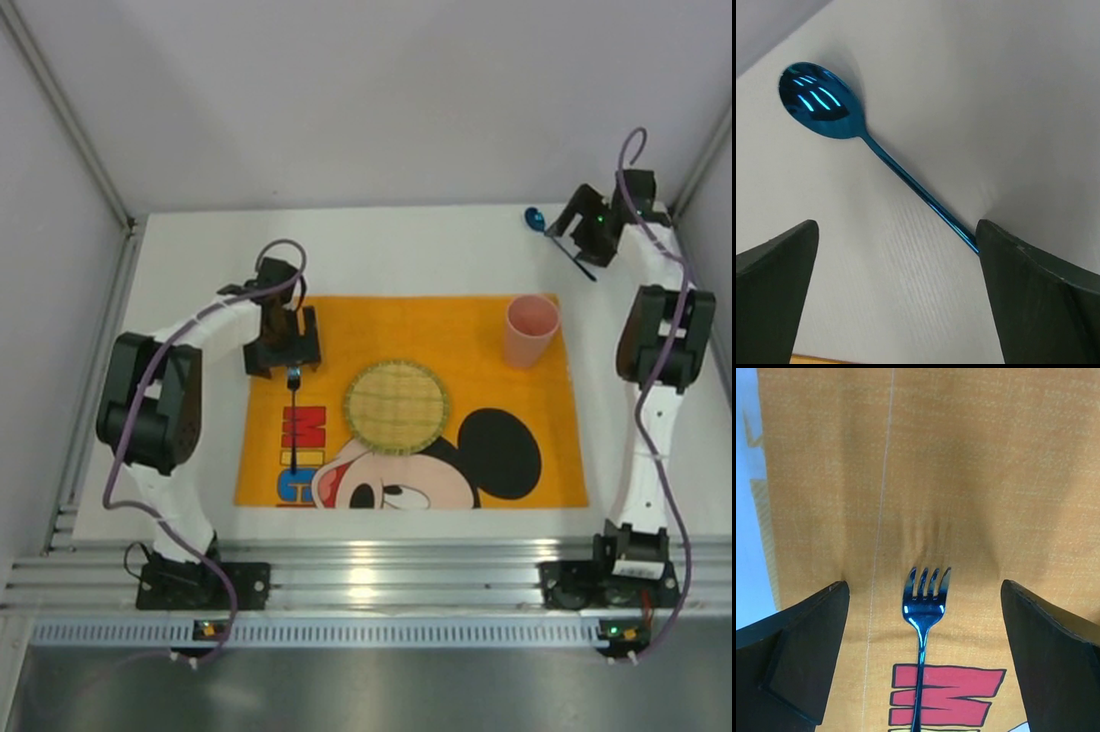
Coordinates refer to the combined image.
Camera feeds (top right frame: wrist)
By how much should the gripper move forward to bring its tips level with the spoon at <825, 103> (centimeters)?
6
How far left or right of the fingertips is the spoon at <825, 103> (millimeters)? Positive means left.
41
